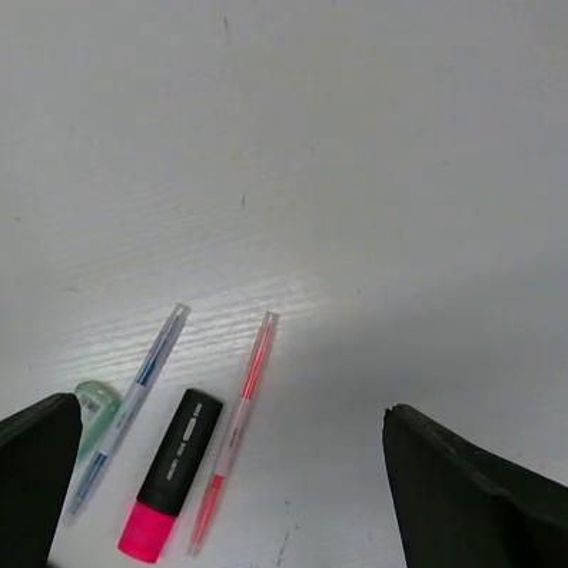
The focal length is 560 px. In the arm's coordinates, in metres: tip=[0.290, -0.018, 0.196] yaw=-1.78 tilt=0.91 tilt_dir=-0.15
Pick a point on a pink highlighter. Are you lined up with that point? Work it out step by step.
Pink highlighter: at (169, 480)
Going straight down, the gripper lands at: (265, 383)
Gap right in the picture ≈ -0.054 m
Gap up in the picture ≈ -0.057 m
Picture right, in the arm's axes = (cos(yaw), sin(yaw)) = (cos(-1.78), sin(-1.78)) = (-0.208, -0.978)
Picture up, in the arm's axes = (-sin(yaw), cos(yaw)) = (0.978, -0.208)
Move = gap right × picture right + gap up × picture up = -0.054 × (-0.208, -0.978) + (-0.057) × (0.978, -0.208) = (-0.045, 0.065) m
New position = tip + move = (0.290, -0.018) + (-0.045, 0.065) = (0.245, 0.047) m
Length of the move = √((-0.045)² + 0.065²) = 0.079 m
Lined up (within 0.02 m)? 0.079 ≥ 0.02, so no
